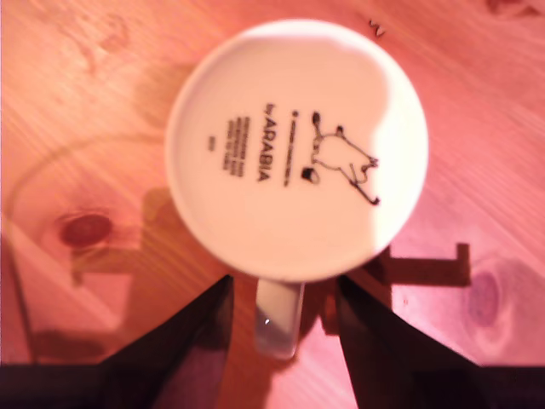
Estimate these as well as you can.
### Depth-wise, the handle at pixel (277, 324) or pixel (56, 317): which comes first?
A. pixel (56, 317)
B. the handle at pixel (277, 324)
B.

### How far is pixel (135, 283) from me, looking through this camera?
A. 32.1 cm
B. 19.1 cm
B.

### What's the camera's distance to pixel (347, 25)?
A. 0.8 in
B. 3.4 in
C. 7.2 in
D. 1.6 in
C.

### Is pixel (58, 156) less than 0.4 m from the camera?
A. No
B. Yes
B.

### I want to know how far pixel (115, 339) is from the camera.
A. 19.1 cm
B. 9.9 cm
A.

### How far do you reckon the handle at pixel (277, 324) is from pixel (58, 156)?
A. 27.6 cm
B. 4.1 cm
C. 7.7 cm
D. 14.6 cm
D.

